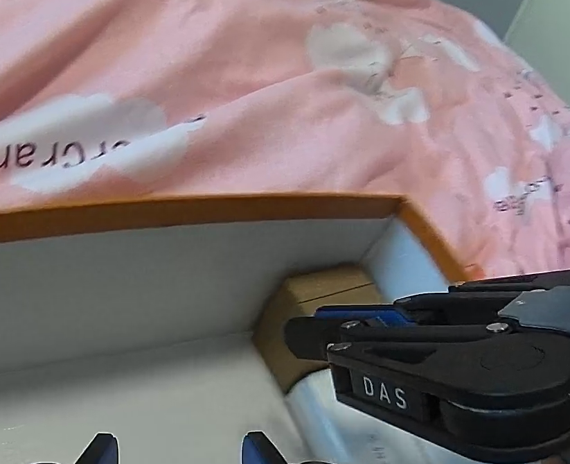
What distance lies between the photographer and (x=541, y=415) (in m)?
0.107

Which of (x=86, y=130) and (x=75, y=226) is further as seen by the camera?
(x=86, y=130)

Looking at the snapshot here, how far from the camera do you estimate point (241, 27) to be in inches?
17.21

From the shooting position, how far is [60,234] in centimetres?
18.6

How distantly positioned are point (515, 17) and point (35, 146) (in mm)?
2602

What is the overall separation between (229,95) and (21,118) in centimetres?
16.7

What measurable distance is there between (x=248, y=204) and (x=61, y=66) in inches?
8.89

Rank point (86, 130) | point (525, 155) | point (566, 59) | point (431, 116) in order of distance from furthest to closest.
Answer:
point (566, 59), point (525, 155), point (431, 116), point (86, 130)

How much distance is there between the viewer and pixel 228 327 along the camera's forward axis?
0.985 feet

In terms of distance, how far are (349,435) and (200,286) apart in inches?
4.44

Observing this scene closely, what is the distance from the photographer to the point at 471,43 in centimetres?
114.7

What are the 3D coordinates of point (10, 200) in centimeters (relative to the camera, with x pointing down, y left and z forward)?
(-2.5, 16.7, 28.6)

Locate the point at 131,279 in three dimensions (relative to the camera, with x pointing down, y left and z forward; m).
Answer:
(0.021, 0.069, 0.227)

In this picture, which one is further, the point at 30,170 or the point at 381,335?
the point at 30,170

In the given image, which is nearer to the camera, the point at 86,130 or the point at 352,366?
the point at 352,366

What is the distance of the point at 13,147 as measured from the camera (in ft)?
1.007

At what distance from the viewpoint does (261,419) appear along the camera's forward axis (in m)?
0.277

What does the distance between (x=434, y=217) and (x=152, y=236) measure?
0.317 m

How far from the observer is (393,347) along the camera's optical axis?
152 mm

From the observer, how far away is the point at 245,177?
1.202ft

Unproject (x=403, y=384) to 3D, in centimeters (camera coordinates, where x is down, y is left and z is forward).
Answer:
(3.9, -3.2, 13.1)

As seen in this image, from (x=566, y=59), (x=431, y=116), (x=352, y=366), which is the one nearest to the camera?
(x=352, y=366)

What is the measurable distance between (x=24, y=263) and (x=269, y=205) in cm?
11.2
